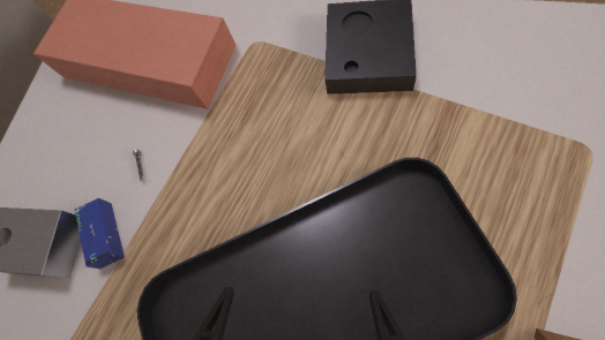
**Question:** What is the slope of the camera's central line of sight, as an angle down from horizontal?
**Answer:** ~67 deg

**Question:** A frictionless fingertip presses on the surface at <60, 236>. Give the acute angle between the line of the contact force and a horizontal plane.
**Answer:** ~1 deg

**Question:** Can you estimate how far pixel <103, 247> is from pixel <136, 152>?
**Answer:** ~9.3 centimetres

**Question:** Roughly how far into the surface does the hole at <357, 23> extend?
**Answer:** ~0.4 centimetres

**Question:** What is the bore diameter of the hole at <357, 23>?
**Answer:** ~2.9 centimetres

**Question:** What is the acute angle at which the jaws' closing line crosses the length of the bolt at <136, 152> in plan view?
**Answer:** ~70 deg

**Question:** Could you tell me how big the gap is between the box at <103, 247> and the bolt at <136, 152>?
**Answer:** ~3.3 centimetres

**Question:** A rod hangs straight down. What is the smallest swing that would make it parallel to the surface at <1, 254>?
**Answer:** ~90 deg

